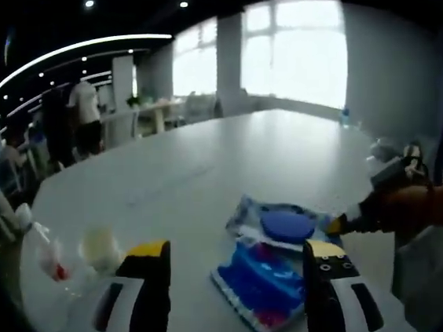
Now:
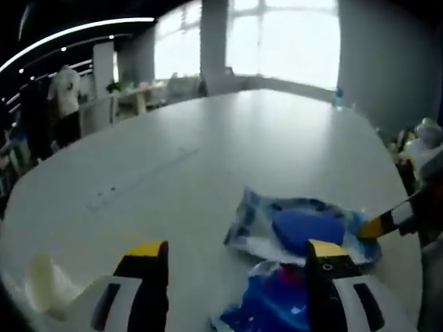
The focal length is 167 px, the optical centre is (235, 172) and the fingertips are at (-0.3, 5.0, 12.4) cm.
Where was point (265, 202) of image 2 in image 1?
[256, 205]
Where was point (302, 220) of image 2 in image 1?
[283, 219]
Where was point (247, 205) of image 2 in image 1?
[242, 206]
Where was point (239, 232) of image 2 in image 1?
[236, 221]
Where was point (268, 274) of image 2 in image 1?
[251, 245]
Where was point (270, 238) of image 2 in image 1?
[258, 228]
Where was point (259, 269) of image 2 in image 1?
[243, 239]
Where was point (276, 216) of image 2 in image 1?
[263, 214]
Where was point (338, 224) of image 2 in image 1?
[311, 223]
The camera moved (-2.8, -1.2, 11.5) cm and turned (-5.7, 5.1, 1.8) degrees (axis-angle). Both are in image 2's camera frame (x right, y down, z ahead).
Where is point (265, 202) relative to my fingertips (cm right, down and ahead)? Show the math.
In image 1: (256, 205)
Lens distortion: small
Corrected for the turn = (256, 205) rotated by (5.7, -5.1, -1.8) degrees = (242, 187)
Shift in x = 242 − 265 = -23 px
Pixels from centre = 242 − 235 = 7 px
Depth = (focal length × move right − pixels from centre × move ahead) ÷ shift = (167 × (-2.8) − 7 × 11.5) ÷ (-23) = (-467.6 − 80.5) ÷ (-23) = -548.1 ÷ (-23) = 23.8 cm
Right of the camera = (x − centre x) × depth ÷ focal length = (265 − 235) × 23.8 ÷ 167 = 4.3 cm
Down from the camera = (y − centre y) × depth ÷ focal length = (202 − 172) × 23.8 ÷ 167 = 4.3 cm
Offset = (right, down, depth) − fingertips = (4.3, 4.3, 23.8) − (-0.3, 5.0, 12.4) = (4.6, -0.7, 11.4) cm
Between the fingers? no
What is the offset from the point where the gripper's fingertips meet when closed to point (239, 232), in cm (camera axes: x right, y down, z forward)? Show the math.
In image 1: (236, 221)
Lens distortion: small
Corrected for the turn = (236, 221) rotated by (5.7, -5.1, -1.8) degrees = (222, 204)
Shift in y = 204 − 232 = -28 px
Pixels from centre = 204 − 172 = 32 px
Depth = (focal length × move down − pixels from centre × move ahead) ÷ shift = (167 × (-1.2) − 32 × 11.5) ÷ (-28) = (-200.4 − 368) ÷ (-28) = -568.4 ÷ (-28) = 20.3 cm
Right of the camera ≈ 0.5 cm
Down from the camera ≈ 7.6 cm
Offset = (right, down, depth) − fingertips = (0.5, 7.6, 20.3) − (-0.3, 5.0, 12.4) = (0.8, 2.6, 7.9) cm
Between the fingers? no
